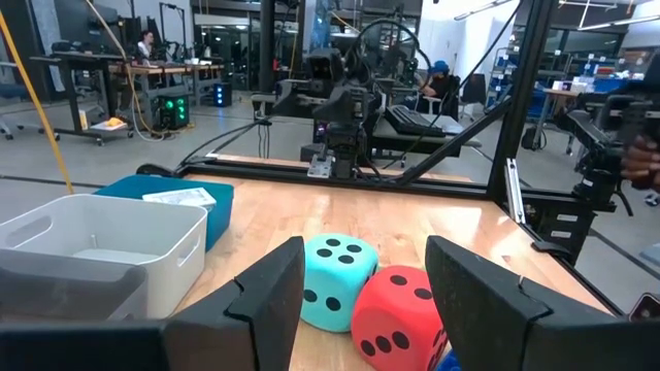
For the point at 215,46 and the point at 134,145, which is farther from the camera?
the point at 215,46

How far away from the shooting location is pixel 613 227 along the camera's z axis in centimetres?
271.4

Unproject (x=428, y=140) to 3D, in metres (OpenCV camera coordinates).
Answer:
(0.315, -0.159, 1.100)

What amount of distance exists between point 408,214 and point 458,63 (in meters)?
4.043

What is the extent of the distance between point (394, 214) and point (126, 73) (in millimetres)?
4108

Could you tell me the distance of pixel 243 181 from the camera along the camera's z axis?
2.518 ft

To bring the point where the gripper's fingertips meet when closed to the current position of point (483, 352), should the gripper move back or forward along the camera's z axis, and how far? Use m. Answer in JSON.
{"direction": "back", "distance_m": 0.037}

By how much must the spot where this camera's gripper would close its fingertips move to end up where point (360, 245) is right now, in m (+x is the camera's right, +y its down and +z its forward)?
(0.022, 0.047, 0.279)

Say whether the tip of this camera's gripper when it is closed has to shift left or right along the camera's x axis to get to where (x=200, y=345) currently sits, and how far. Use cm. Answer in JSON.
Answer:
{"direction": "left", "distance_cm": 2.7}

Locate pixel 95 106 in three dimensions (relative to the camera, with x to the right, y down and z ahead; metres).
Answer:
(-2.934, -1.017, 4.085)

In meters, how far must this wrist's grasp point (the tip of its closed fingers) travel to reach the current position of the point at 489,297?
0.046

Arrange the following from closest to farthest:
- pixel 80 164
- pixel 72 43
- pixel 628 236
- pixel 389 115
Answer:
pixel 389 115 < pixel 628 236 < pixel 80 164 < pixel 72 43

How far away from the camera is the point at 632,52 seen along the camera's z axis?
12.784ft

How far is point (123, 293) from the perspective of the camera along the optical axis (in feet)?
1.019

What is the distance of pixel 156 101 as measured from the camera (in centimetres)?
431.7

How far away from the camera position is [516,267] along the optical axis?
20.18 inches

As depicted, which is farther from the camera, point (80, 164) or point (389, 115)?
point (80, 164)

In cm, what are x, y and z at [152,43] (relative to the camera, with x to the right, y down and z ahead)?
(-220.1, -176.8, 403.1)

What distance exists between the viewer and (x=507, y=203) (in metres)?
0.737

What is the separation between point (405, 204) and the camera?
717 millimetres

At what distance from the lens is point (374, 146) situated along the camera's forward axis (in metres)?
1.131

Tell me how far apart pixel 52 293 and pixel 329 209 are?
0.439m

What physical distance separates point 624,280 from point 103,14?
204.78 inches

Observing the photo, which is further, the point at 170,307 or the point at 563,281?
the point at 563,281

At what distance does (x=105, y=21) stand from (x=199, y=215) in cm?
427.3

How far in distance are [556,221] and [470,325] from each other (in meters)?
0.848

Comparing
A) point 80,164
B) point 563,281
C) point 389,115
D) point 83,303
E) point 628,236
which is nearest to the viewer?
point 83,303
